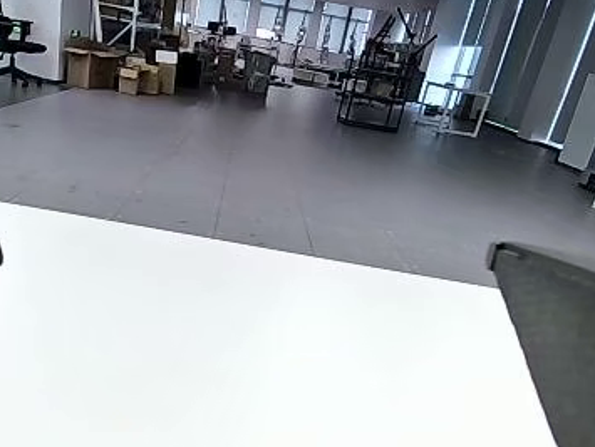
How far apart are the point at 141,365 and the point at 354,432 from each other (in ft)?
0.408

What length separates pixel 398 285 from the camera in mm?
479

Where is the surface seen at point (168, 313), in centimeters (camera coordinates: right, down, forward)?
(-8.9, 6.3, 34.5)

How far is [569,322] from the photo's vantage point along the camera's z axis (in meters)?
0.079

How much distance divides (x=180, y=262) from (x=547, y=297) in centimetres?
36.8

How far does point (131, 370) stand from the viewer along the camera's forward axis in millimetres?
282

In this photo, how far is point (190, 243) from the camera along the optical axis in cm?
46.3

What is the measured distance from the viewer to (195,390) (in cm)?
27.8

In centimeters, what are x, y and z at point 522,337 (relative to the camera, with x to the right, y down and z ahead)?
(3.9, 2.0, 9.3)

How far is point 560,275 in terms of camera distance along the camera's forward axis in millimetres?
81

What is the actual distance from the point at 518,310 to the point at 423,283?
1.336 feet

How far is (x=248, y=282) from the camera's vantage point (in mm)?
415

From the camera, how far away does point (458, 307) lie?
46.0 cm

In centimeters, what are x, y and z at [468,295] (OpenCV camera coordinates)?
(15.6, 6.6, 48.8)

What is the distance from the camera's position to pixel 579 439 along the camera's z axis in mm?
77
